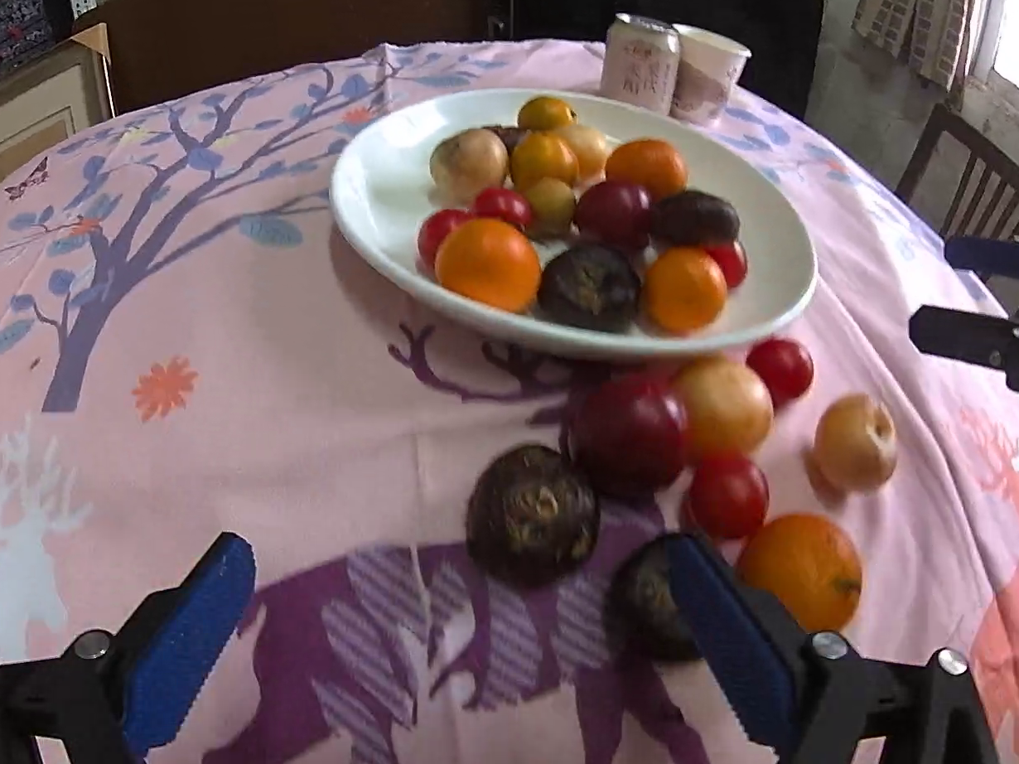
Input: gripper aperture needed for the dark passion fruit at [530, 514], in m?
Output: 0.040 metres
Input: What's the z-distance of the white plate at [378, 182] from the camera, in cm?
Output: 25.7 centimetres
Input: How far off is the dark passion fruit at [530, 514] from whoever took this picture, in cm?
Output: 14.2 centimetres
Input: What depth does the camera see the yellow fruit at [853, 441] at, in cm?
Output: 15.2 centimetres
